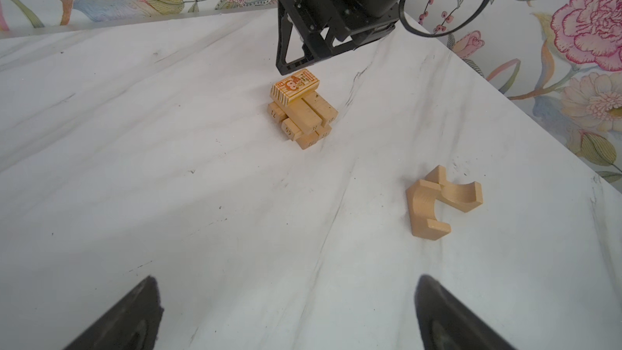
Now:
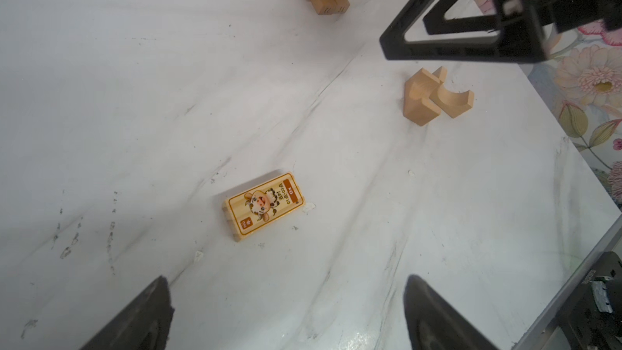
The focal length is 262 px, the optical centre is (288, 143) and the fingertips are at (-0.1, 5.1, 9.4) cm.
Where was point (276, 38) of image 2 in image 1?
[267, 200]
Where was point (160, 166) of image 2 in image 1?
out of view
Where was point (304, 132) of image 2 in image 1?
[314, 309]
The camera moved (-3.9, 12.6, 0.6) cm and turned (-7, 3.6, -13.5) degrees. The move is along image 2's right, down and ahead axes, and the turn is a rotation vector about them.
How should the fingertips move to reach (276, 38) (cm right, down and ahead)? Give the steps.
In image 1: (267, 200)
Lens distortion: small, but non-square pixels can throw off triangulation
Depth ≈ 29.6 cm
Right of the camera ≈ -1.4 cm
Down from the camera ≈ -11.0 cm
From the fingertips = (right, down, depth) - fingertips = (-1.4, -11.0, 29.6) - (-0.1, 5.1, 9.4) = (-1.3, -16.1, 20.2) cm
Is that point where the fingertips would close? no
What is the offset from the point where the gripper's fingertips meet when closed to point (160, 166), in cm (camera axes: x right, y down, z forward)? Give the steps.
In image 1: out of view, so can't triangulate
Depth ≈ 19.5 cm
Right of the camera = (x - centre x) · depth / focal length = (160 - 288) · 19.5 / 262 = -9.5 cm
Down from the camera = (y - centre y) · depth / focal length = (166 - 143) · 19.5 / 262 = 1.7 cm
From the fingertips = (right, down, depth) - fingertips = (-9.5, 1.7, 19.5) - (-0.1, 5.1, 9.4) = (-9.4, -3.4, 10.1) cm
Is that point where the fingertips would close? no
